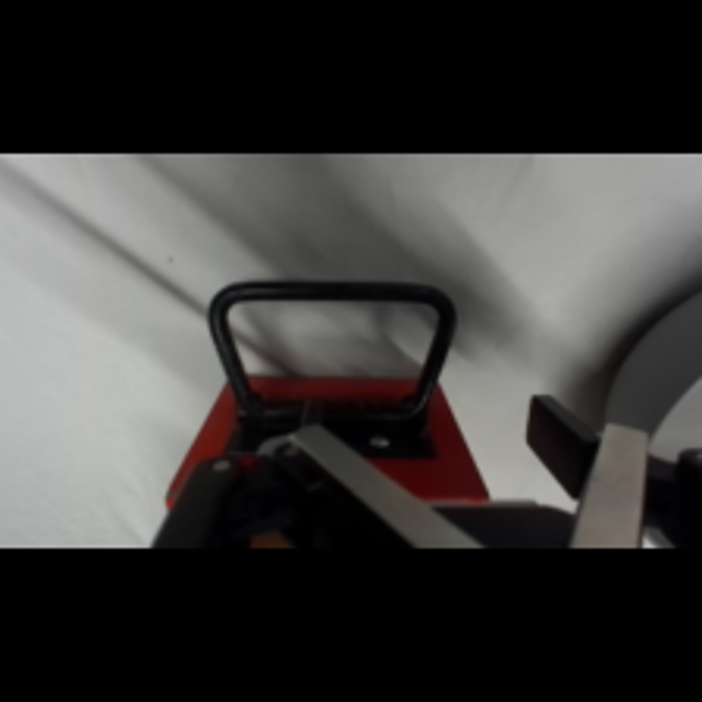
(1) From the camera's point of view, is the spot at (x=183, y=371) or the spot at (x=531, y=230) farther away?
Solution: the spot at (x=183, y=371)
(2) Tell me how far into the scene the spot at (x=177, y=521) sits, measured from the camera.
Solution: approximately 3.2 inches
(3) How far off is the spot at (x=23, y=471) from whoever took this picture?
Solution: approximately 9.6 inches
(4) depth of the spot at (x=490, y=377)
Solution: approximately 8.6 inches
(5) Find the distance between the spot at (x=593, y=405) and the camera.
Solution: approximately 9.0 inches
(6) Quick one: depth of the spot at (x=45, y=383)?
Solution: approximately 8.5 inches
